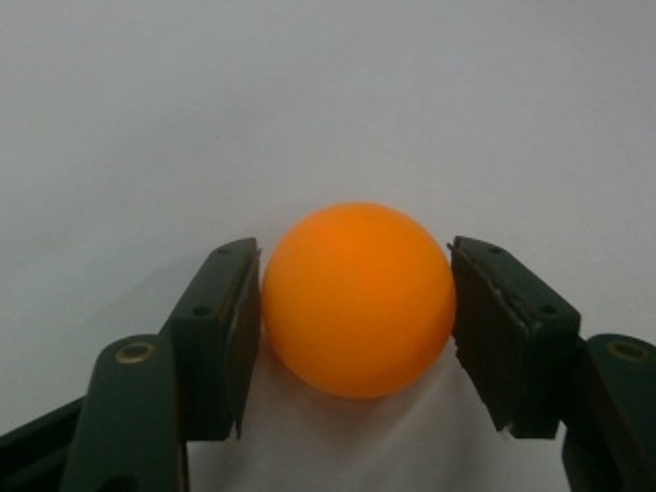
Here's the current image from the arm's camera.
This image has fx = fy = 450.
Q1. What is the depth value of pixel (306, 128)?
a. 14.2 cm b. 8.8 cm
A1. a. 14.2 cm

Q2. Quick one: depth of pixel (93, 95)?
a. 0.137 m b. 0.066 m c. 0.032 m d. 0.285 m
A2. a. 0.137 m

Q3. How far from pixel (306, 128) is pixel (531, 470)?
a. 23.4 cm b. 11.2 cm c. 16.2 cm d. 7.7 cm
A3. b. 11.2 cm

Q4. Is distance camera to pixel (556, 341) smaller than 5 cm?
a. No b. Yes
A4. a. No

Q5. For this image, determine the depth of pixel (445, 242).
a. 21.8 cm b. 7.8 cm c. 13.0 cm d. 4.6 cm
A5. c. 13.0 cm

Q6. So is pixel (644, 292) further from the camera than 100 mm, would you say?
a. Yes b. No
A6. a. Yes

